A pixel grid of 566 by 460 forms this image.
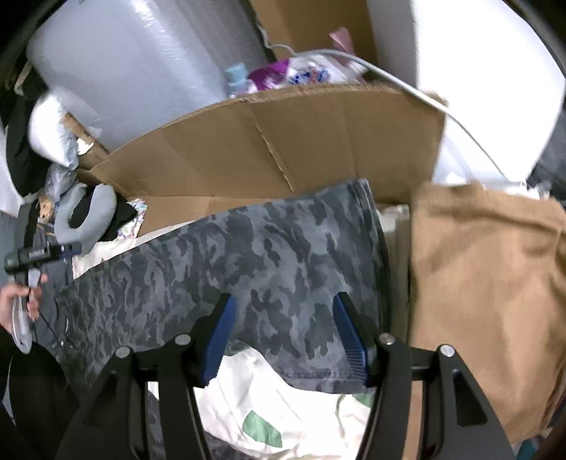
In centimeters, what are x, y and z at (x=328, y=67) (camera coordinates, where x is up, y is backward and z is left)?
(21.9, -20.9, -6.0)

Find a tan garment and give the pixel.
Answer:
[478, 283]

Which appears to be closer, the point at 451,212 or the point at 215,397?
the point at 451,212

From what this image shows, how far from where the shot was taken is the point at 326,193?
33.0 cm

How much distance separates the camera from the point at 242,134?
0.30 metres

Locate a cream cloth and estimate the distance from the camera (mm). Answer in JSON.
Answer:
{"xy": [269, 400], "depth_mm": 259}

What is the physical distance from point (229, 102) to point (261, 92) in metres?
0.05

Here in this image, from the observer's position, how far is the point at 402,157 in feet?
0.78

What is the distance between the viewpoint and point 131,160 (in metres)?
0.45

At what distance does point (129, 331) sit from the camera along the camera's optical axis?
0.39m

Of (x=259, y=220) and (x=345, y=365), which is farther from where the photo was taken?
(x=259, y=220)

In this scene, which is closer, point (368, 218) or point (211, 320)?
point (211, 320)

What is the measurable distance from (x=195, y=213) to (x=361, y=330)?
0.50 meters

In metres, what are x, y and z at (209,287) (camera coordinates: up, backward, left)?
(-0.088, -0.370, 0.130)

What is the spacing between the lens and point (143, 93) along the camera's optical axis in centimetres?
32.5

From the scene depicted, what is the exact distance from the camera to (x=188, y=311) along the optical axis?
365 mm

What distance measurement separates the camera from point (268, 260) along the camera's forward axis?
1.153 feet

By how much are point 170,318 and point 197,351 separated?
0.37 meters

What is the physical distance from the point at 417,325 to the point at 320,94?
0.843 feet
